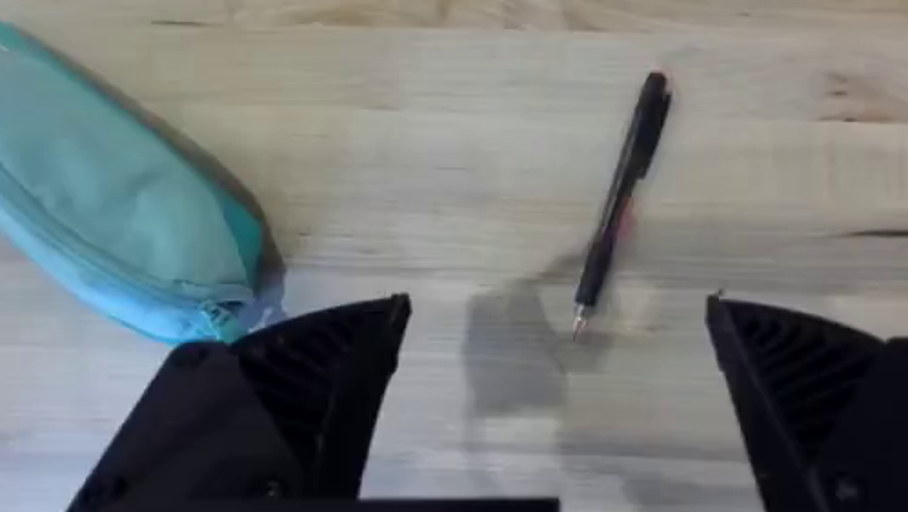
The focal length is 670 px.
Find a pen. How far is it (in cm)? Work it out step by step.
Location: (650, 110)
Edge pixels: (575, 338), (663, 75)
Apparent size = √((663 − 575)² + (338 − 75)²) = 277 px
Physical size ≈ 14.6 cm
Depth = focal length × physical size / apparent size = 670 × 14.6 / 277 = 35.3 cm
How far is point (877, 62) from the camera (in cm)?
35.8
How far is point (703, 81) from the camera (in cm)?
36.0
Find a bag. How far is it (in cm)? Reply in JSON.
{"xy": [133, 228], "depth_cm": 29.5}
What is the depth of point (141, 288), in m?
0.28
